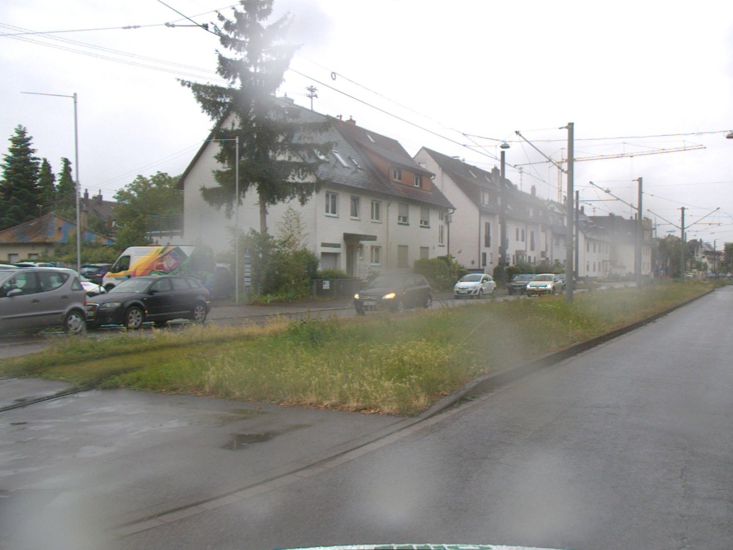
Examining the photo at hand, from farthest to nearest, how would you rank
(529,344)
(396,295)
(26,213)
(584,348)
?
(26,213)
(396,295)
(584,348)
(529,344)

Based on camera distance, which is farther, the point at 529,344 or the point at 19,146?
the point at 19,146

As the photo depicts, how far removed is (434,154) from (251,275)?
4023 cm

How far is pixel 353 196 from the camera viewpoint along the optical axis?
46.8 m

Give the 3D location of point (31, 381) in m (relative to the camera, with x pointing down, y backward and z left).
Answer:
(1.33, -9.90, 4.40)

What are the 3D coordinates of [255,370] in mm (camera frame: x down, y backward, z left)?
(1119, -9180, 1359)

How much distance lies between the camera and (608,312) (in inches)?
842

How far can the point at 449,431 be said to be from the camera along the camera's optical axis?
6.99 m

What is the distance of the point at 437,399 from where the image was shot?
8122mm

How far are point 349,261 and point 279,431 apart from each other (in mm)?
38082

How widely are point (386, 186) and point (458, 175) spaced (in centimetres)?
2107

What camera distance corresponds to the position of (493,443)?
6502 mm

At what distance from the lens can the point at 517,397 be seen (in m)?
8.66

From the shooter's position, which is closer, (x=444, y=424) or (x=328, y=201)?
(x=444, y=424)

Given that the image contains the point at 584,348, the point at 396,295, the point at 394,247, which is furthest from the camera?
the point at 394,247

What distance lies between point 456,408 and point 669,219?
65.3m

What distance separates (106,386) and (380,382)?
3596 millimetres

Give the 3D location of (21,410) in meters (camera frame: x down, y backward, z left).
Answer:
(1.33, -7.74, 3.54)

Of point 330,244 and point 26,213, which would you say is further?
point 26,213

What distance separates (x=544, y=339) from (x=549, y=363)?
159 centimetres

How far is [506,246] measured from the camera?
75496 mm

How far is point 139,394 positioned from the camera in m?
9.33

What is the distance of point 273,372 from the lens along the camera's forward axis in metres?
8.80
